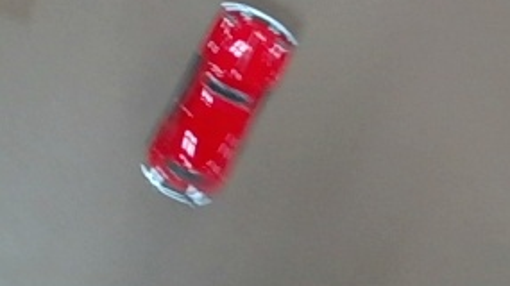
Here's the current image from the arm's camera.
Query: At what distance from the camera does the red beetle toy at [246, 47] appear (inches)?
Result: 14.6 inches.
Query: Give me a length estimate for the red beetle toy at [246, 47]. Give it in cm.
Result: 11.7 centimetres.
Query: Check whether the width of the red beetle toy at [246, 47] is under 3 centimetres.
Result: No.
